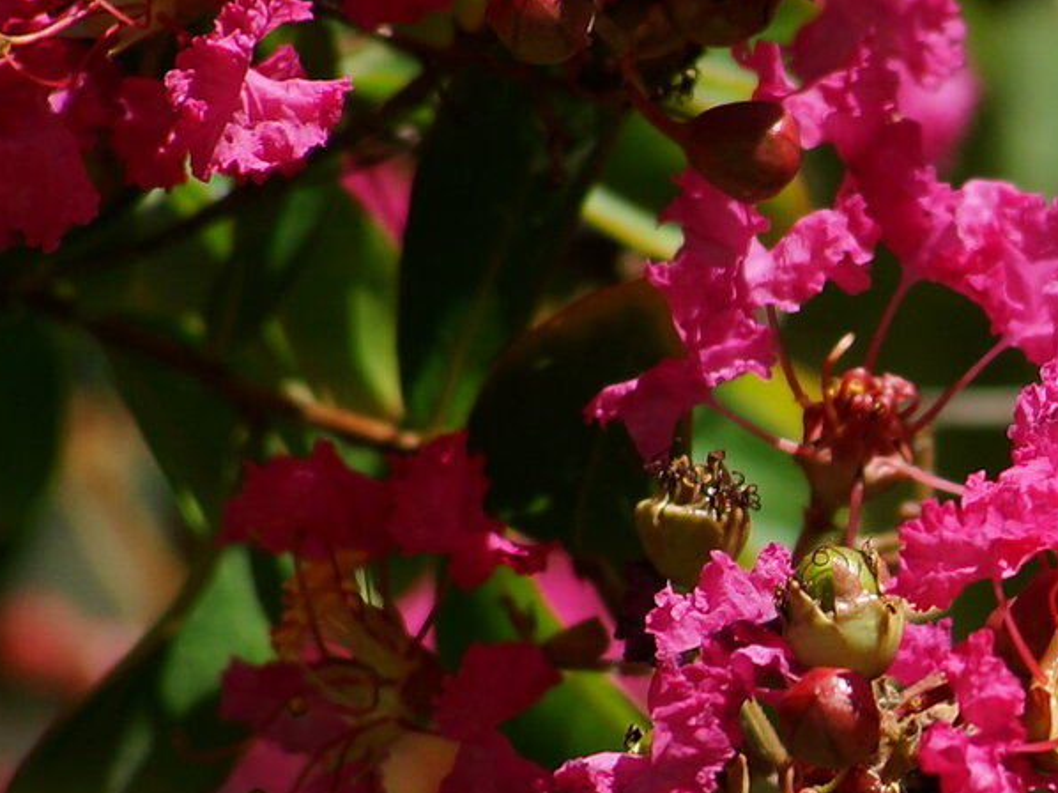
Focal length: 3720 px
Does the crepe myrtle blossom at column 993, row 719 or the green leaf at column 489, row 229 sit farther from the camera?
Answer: green leaf
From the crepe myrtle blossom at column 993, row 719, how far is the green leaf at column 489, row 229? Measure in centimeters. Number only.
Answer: 6.1
